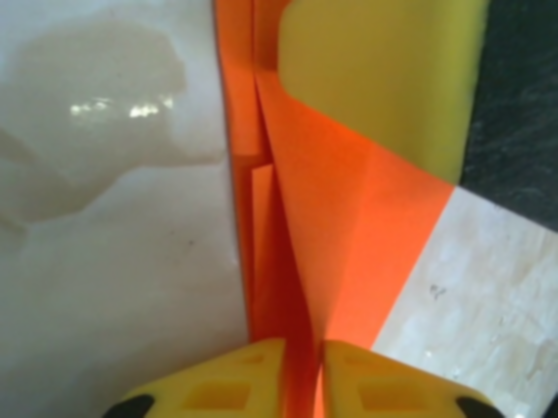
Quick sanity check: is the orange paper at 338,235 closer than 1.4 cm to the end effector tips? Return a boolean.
false
